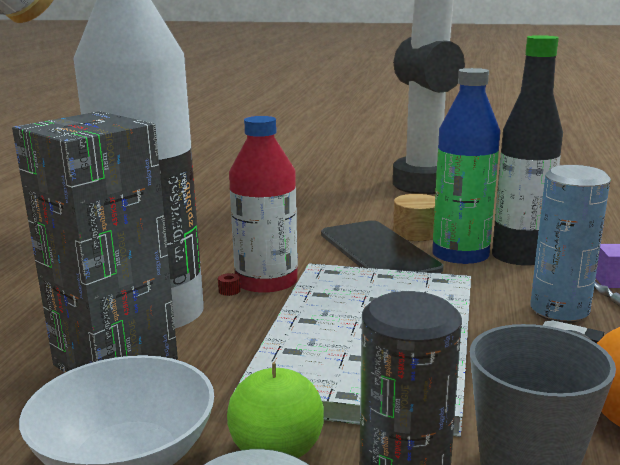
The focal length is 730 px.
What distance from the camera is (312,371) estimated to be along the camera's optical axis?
54.7 centimetres

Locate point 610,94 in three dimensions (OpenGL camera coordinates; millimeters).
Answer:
(700, 321, -1698)

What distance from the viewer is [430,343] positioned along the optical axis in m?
0.36

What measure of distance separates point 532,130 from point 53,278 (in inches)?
18.50

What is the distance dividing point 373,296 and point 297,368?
0.465 feet

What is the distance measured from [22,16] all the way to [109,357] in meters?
0.39

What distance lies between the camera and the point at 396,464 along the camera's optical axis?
0.39 m

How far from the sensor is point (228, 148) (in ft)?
4.14

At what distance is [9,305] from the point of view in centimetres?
69.9

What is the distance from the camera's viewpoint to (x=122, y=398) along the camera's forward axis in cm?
51.8

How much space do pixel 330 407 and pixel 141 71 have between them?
29.2cm

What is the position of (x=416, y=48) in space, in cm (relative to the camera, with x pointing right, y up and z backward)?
(14.0, 24.1, -96.2)

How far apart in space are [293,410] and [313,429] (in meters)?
0.02

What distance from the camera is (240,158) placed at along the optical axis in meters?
0.69

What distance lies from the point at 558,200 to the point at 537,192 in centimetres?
13.2

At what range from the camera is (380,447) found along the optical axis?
39.1cm

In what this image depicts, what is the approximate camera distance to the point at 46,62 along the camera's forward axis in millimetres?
2318

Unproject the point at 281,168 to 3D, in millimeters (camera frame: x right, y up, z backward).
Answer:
(-27, 60, -686)
